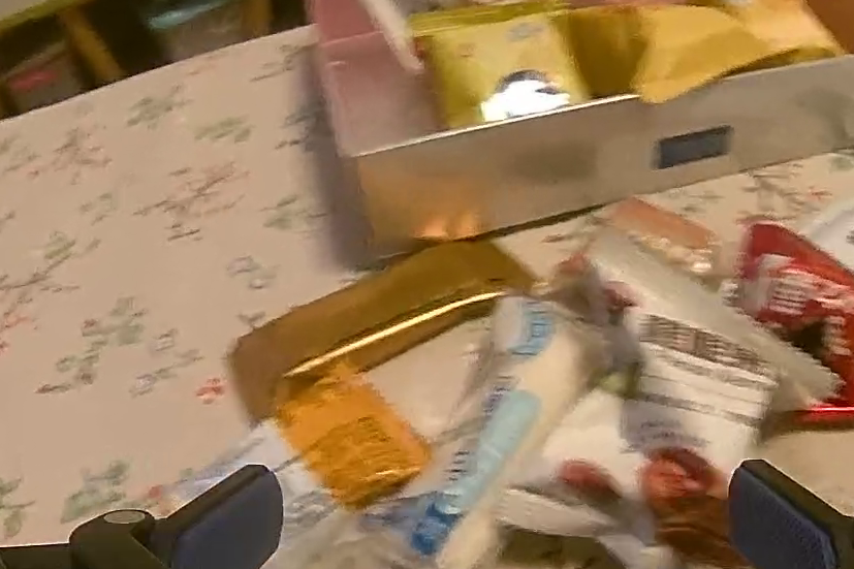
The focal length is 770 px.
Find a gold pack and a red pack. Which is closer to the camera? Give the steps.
Gold pack: pixel (353, 334), depth ≈ 24.6 cm
Red pack: pixel (828, 328), depth ≈ 20.2 cm
Depths: 20.2 < 24.6
Closer: red pack
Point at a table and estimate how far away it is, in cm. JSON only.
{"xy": [12, 277], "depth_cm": 29.9}
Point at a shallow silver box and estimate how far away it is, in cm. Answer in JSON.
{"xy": [611, 163], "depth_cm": 27.8}
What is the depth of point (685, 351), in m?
0.178
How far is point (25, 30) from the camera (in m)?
0.927
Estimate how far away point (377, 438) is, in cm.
21.5
